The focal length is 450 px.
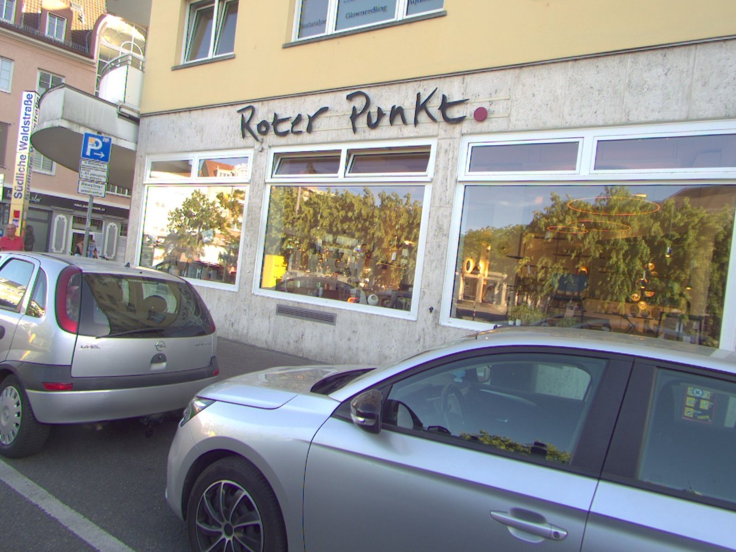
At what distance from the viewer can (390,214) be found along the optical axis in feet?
40.7

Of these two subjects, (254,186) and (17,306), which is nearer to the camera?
(17,306)

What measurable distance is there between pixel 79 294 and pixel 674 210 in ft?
41.8

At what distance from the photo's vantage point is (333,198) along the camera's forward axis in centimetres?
1533

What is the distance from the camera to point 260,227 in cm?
825

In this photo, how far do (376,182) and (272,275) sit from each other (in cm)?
280

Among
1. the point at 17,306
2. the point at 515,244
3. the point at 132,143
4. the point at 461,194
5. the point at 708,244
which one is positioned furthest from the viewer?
the point at 515,244

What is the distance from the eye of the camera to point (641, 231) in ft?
41.5

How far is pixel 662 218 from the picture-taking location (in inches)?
476

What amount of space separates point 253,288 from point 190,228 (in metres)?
4.07

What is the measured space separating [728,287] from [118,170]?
1398cm

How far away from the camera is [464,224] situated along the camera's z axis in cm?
671

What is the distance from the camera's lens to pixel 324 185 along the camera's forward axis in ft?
25.0

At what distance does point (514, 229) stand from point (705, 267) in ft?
13.4

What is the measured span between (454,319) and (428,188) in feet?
6.14

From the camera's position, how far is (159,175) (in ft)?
33.8

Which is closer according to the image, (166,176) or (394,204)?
(166,176)

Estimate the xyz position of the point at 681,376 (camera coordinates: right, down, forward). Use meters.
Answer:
(1.08, 0.34, 1.58)

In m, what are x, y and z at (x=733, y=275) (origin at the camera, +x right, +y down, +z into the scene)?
(4.55, 0.00, 5.75)

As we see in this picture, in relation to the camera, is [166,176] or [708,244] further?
[166,176]

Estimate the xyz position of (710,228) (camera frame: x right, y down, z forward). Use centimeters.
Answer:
(605, -80, 817)

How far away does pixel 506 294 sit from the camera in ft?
37.1

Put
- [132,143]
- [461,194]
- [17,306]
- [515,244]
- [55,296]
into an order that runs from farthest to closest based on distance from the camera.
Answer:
[515,244]
[132,143]
[461,194]
[17,306]
[55,296]
